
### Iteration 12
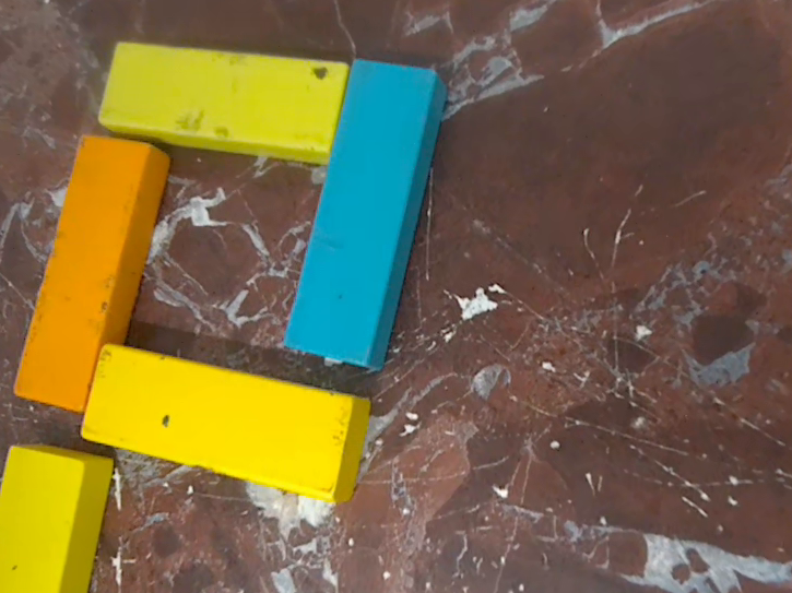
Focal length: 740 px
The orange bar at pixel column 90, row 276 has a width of 0.032 meters.

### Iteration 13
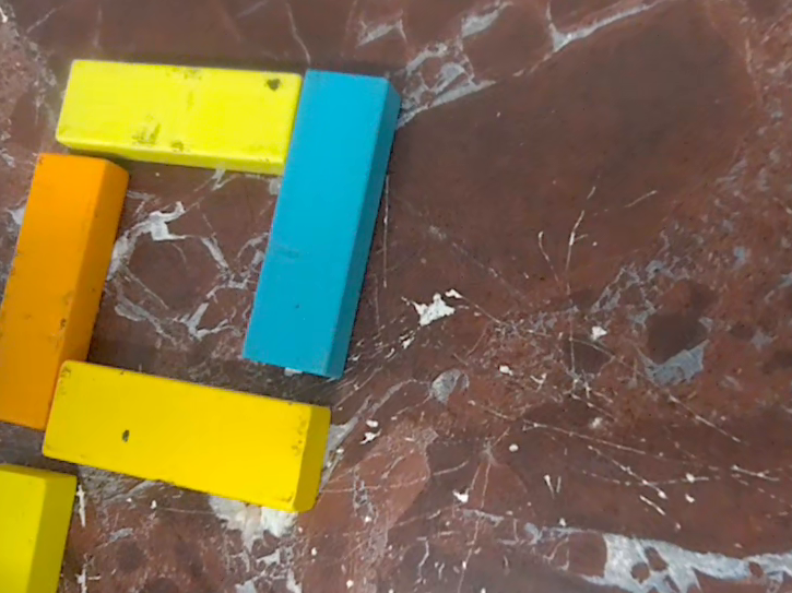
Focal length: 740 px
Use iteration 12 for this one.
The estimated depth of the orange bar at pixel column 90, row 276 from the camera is 0.250 meters.
